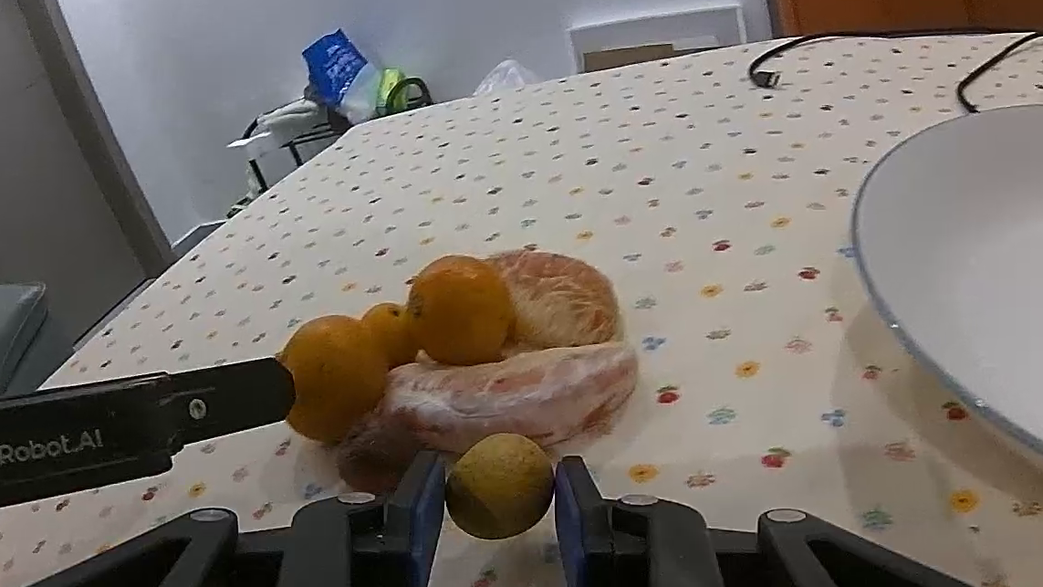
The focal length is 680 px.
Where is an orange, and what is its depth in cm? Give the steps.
Location: (335, 360)
Endpoints: (287, 416), (370, 333)
Apparent span = √((370 - 287)² + (416 - 333)²) = 117 px
Physical span ≈ 4.0 cm
Depth = focal length × physical span / apparent span = 680 × 4.0 / 117 = 23.2 cm
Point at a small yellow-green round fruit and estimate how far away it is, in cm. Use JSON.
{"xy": [496, 496], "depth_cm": 12.9}
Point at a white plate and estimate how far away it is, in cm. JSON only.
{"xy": [984, 225], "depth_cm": 20.0}
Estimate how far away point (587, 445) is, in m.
0.201
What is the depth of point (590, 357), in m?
0.205
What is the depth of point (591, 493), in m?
0.112
